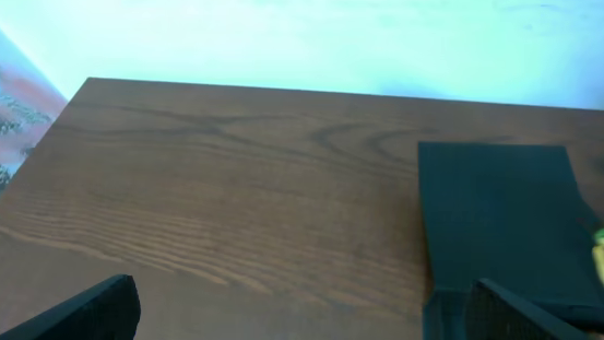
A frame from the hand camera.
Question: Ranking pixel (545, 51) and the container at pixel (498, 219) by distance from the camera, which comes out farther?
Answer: Pixel (545, 51).

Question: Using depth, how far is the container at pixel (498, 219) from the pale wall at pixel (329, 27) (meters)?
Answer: 0.355m.

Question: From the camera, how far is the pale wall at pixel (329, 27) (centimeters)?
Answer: 53.9cm.

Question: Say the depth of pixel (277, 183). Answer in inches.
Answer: 21.0in.

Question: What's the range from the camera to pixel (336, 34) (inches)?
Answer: 21.4in.

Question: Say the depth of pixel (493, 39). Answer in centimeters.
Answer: 49.6cm.

